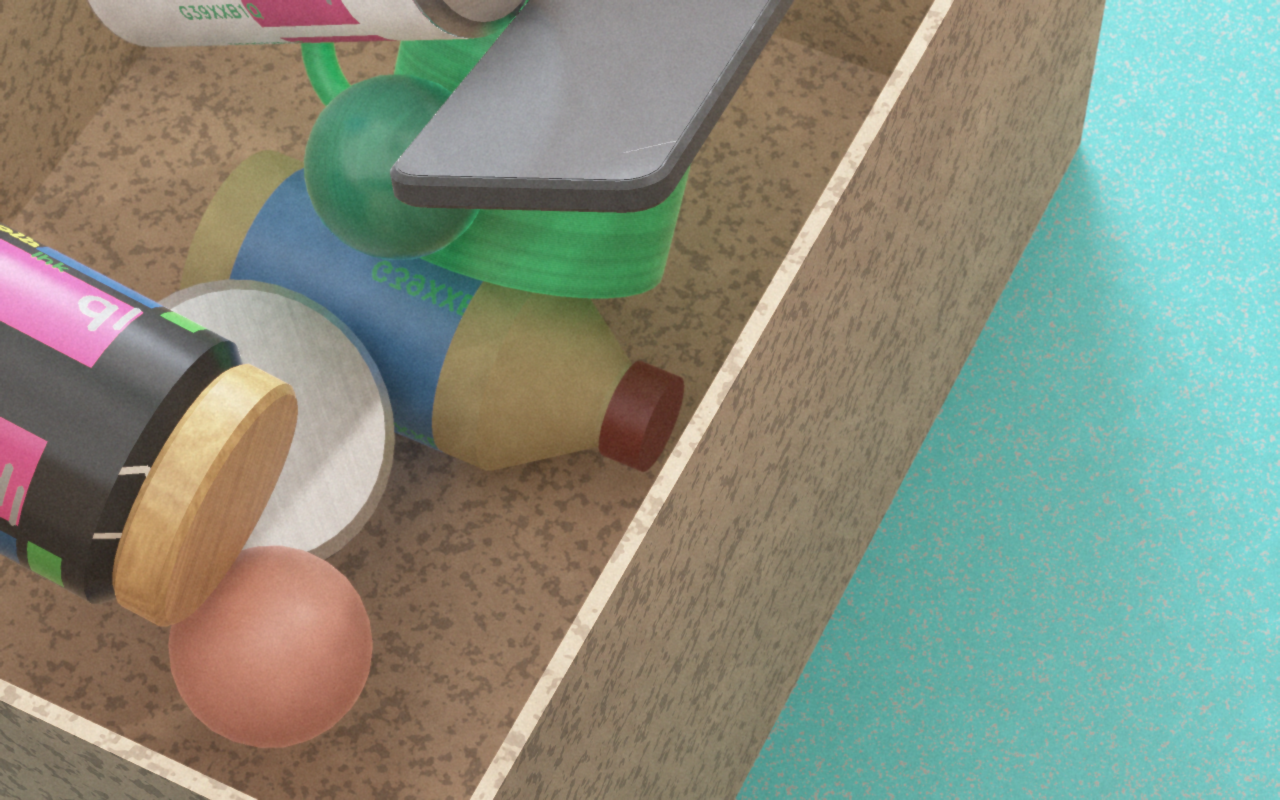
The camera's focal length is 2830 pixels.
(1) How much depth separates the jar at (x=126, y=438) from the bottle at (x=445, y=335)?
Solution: 13.2 cm
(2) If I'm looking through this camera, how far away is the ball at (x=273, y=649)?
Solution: 72.6 cm
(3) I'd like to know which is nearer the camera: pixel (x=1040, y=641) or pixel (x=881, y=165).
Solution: pixel (x=881, y=165)
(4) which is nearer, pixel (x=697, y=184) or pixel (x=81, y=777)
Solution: pixel (x=81, y=777)
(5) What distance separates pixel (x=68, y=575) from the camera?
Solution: 69.4 cm
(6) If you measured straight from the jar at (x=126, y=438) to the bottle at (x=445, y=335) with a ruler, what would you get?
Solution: 15.1 cm
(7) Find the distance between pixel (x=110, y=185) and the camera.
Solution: 91.8 cm
